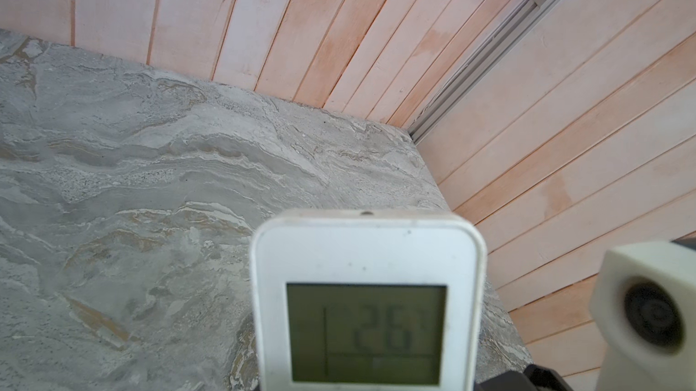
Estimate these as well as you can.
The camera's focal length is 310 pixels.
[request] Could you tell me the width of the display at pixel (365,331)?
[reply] 2.5 centimetres
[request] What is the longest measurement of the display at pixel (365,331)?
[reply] 3.8 centimetres
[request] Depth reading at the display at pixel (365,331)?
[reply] 7.6 centimetres
